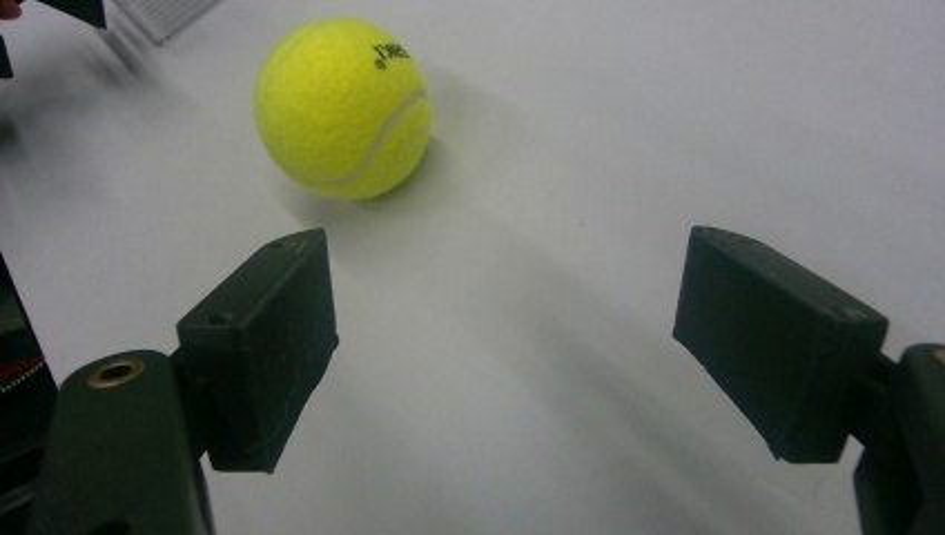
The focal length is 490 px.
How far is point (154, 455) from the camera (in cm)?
5.4
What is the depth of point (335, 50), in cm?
16.0
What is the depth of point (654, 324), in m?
0.150
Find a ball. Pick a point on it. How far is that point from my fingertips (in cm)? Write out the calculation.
Where the fingertips would meet: at (509, 304), depth ≈ 11.2 cm
Ball: at (344, 108), depth ≈ 15.8 cm
Ahead = object depth − fingertip depth = 15.8 − 11.2 = 4.6 cm
Right of the fingertips ≈ -5.0 cm
Down from the fingertips ≈ -6.1 cm
Straight-line distance = √(ahead² + right² + down²) = √(4.6² + (-5.0)² + (-6.1)²) = 9.1 cm
